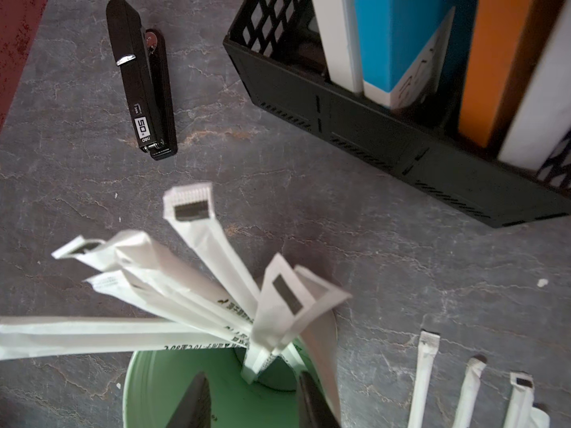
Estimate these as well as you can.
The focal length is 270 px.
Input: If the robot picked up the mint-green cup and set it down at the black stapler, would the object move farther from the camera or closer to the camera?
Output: farther
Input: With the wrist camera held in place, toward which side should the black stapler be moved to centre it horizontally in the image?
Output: right
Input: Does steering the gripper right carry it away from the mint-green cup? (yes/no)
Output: yes
